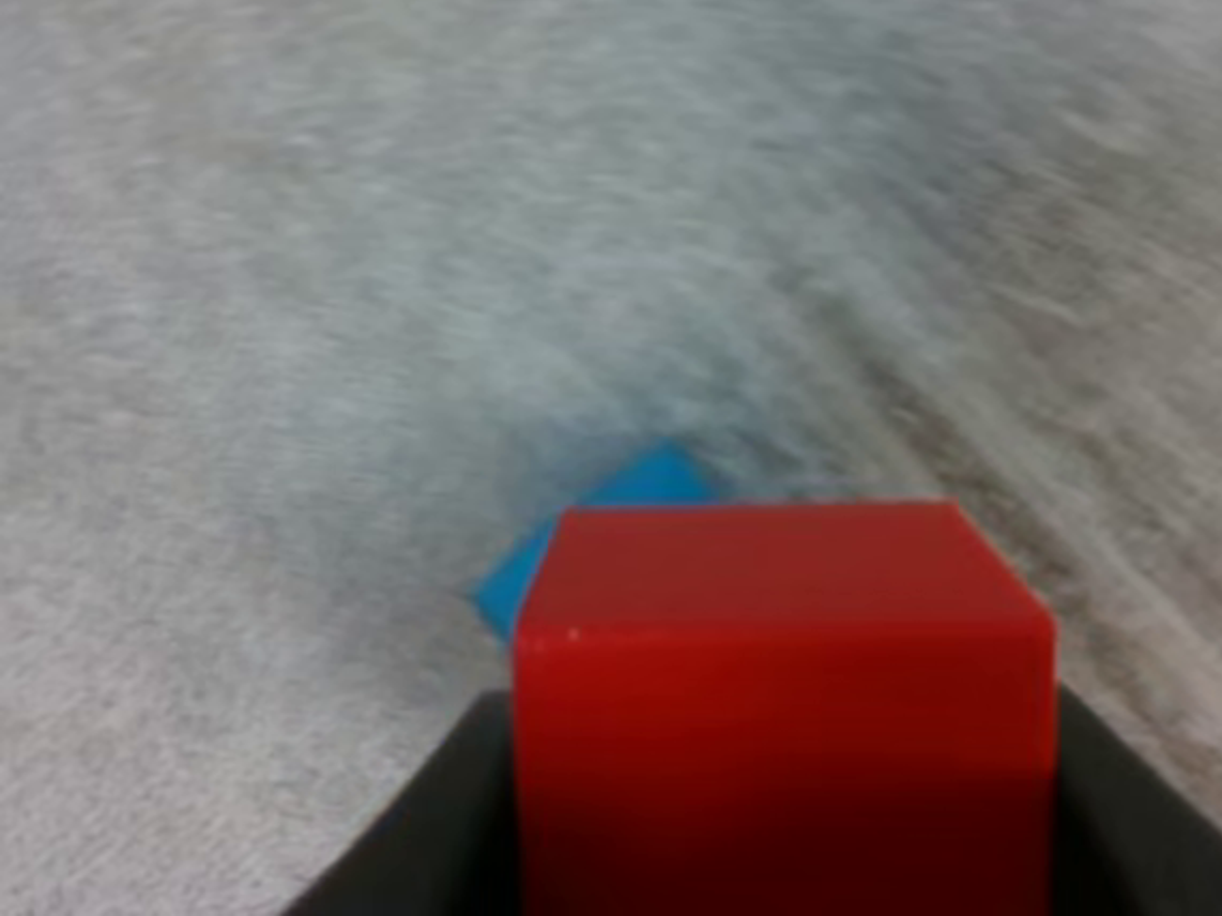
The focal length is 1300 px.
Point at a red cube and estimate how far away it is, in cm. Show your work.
Pixel: (786, 707)
Endpoints: (516, 709), (1054, 709)
Apparent size = 1054 − 516 = 538 px
Real size ≈ 3.8 cm
Distance from the camera = focal length × real size / apparent size = 1300 × 3.8 / 538 = 9.2 cm
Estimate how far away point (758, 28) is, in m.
0.231
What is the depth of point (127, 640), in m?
0.240
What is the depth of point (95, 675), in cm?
24.1
